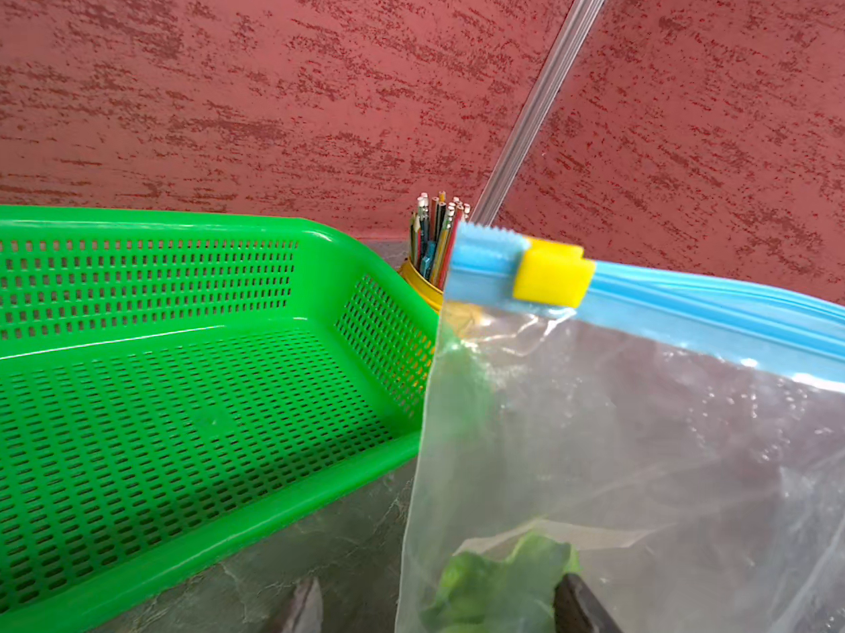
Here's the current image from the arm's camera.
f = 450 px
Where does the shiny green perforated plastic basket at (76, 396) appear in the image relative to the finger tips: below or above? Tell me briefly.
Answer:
The shiny green perforated plastic basket at (76, 396) appears above the finger tips in the image.
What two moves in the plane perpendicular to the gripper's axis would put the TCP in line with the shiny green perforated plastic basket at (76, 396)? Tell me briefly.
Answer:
You'd move 25.4 centimeters to the left and 8.7 centimeters down.
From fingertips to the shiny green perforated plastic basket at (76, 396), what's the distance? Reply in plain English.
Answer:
Distance from the fingertips to the shiny green perforated plastic basket: 33.8 centimeters.
